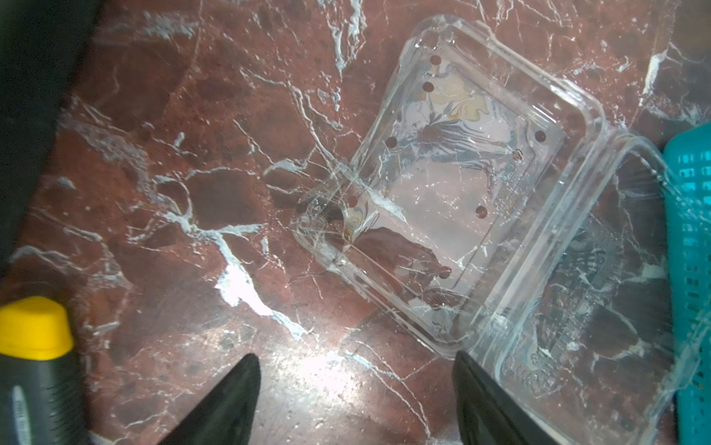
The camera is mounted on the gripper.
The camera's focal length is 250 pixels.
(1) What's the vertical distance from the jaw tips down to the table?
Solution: Around 0.081 m.
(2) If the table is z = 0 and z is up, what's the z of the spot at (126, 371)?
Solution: Around 0.000 m.
